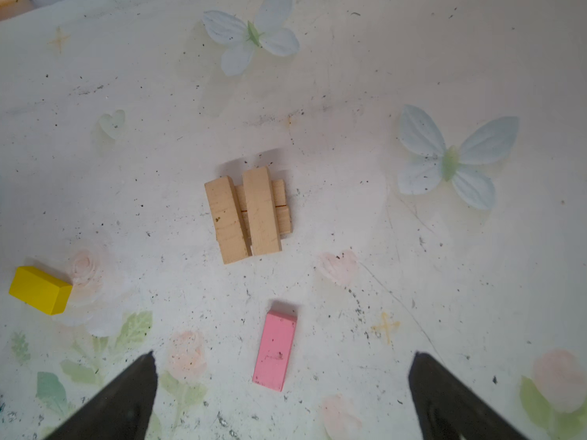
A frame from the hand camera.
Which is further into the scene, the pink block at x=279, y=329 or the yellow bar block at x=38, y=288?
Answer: The yellow bar block.
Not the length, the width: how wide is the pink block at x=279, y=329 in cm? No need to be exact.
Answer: 3 centimetres.
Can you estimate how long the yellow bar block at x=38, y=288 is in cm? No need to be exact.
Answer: 6 centimetres.
